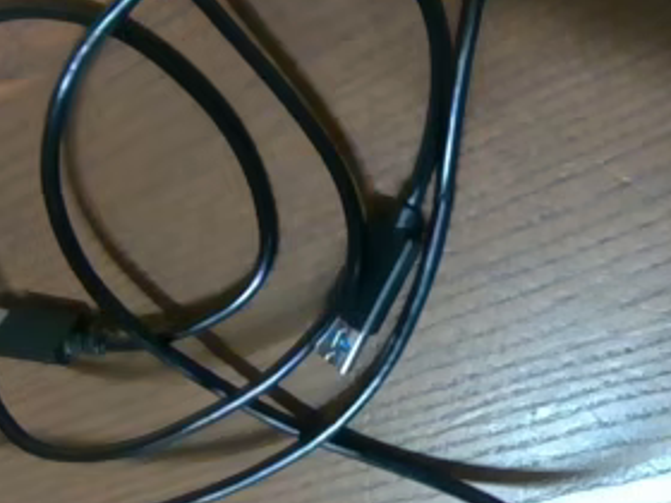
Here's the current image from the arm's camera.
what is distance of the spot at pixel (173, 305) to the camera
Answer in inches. 8.8
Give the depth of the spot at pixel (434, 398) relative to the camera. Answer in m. 0.199
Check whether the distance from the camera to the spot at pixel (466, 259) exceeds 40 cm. No
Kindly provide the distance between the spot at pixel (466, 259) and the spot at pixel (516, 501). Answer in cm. 6.6
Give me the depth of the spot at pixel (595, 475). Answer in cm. 18.5
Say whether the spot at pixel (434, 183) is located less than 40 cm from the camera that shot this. Yes
